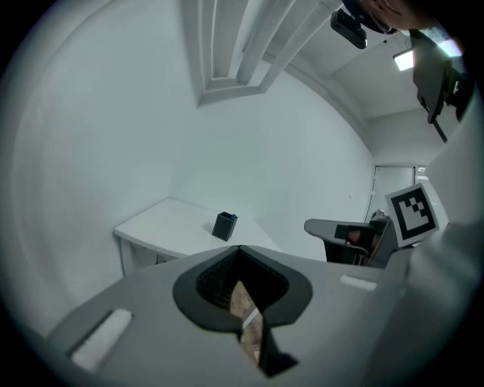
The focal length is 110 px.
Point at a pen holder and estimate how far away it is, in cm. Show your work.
Position in the image: (225, 226)
Endpoints: (215, 223), (233, 229)
Span in the image = sqrt((233 - 215)^2 + (229 - 223)^2) = 19 px
True span: about 9.7 cm
Depth = focal length * true span / span in the image = 110 * 9.7 / 19 = 56.2 cm
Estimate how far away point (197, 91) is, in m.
0.641
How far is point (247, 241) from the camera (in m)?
0.629
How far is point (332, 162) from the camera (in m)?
1.202
